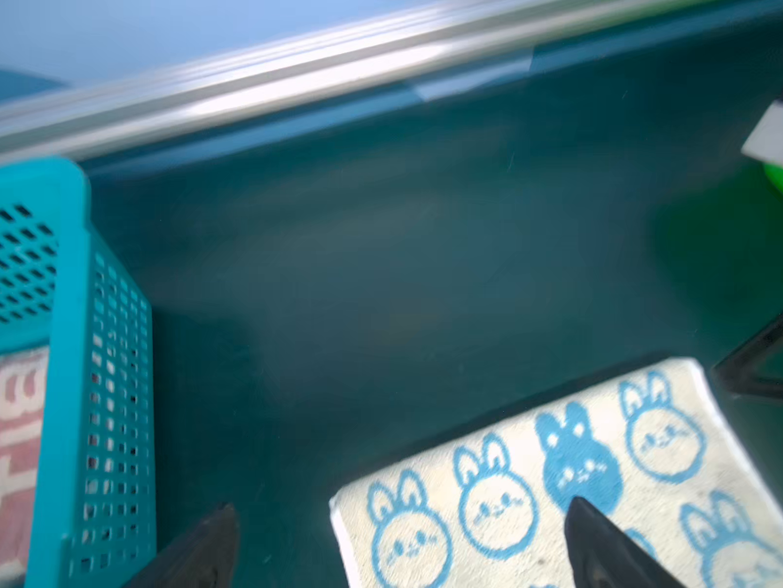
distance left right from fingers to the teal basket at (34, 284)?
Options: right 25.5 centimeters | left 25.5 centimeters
left 25.5 centimeters
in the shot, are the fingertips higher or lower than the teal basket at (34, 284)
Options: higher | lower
lower
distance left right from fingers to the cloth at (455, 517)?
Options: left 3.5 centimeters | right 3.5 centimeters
right 3.5 centimeters
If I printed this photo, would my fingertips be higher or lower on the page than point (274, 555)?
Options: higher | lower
higher
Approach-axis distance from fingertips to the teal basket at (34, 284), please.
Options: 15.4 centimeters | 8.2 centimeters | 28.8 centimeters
15.4 centimeters
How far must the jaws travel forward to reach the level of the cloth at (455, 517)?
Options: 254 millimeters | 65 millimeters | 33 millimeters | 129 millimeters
65 millimeters
